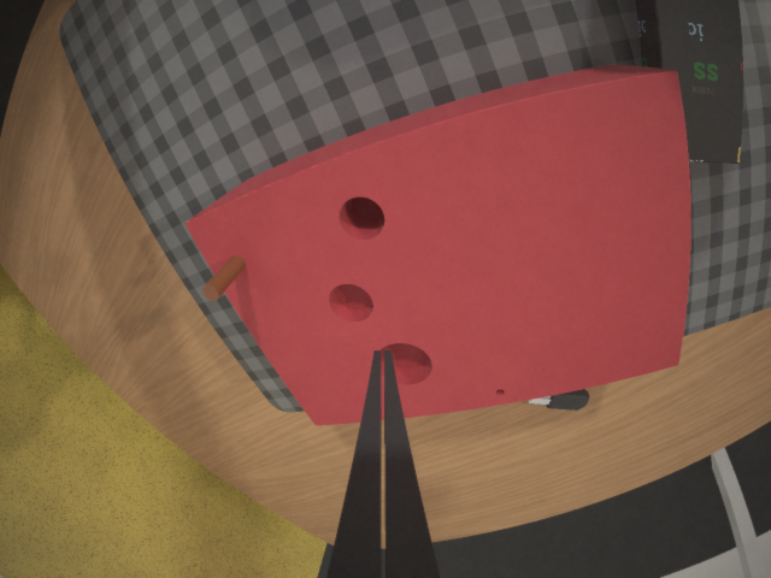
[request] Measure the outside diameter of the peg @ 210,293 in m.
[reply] 0.008
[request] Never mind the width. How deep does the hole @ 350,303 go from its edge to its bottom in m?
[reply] 0.009
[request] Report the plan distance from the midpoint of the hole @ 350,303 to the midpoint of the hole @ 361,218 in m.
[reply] 0.040
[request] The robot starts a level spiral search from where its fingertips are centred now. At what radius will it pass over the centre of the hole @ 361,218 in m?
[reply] 0.032
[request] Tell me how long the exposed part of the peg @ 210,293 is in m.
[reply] 0.025
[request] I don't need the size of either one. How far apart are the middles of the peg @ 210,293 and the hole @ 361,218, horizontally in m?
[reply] 0.062
